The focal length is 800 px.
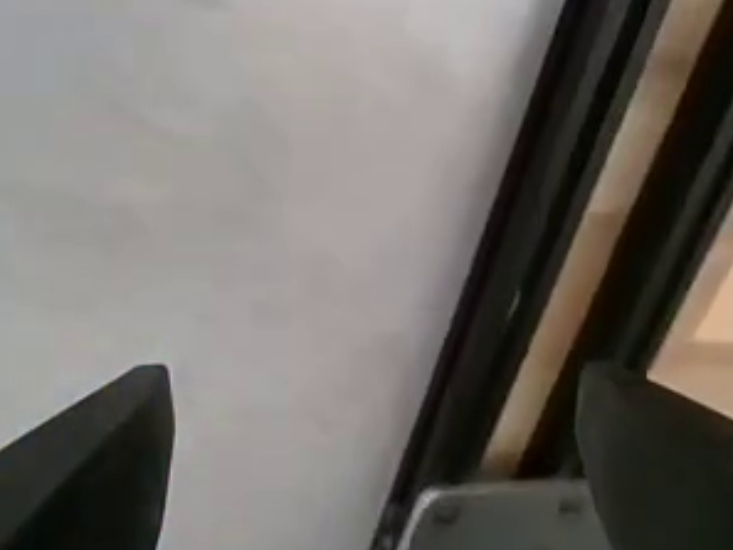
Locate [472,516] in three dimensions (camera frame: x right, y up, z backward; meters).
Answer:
(0.039, -0.090, -0.305)

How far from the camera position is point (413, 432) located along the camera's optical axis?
0.298 meters

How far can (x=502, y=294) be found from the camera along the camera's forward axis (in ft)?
0.867

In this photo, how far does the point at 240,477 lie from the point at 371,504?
58 mm

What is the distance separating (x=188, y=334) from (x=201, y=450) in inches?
1.97

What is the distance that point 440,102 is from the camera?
232mm

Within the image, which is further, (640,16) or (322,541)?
(322,541)

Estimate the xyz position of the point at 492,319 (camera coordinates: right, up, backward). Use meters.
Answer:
(0.041, -0.015, -0.269)

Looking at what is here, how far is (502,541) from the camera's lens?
31.9cm

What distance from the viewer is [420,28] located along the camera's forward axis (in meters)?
0.218

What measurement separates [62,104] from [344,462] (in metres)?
0.166

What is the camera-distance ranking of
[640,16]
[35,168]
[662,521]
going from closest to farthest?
[662,521] < [35,168] < [640,16]

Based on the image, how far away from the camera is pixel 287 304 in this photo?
0.828ft

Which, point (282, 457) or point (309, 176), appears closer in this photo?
point (309, 176)

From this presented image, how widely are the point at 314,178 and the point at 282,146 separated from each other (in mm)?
15

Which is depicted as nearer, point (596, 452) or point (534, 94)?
point (596, 452)

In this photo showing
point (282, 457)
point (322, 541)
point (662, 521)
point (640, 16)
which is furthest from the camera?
point (322, 541)

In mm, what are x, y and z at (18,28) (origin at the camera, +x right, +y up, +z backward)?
(-83, 59, -184)

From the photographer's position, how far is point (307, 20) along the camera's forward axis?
0.206 meters

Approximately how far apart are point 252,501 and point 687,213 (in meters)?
0.181

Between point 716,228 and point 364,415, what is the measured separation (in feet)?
0.445

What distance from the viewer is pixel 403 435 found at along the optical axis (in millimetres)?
299

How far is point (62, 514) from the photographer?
0.226 feet
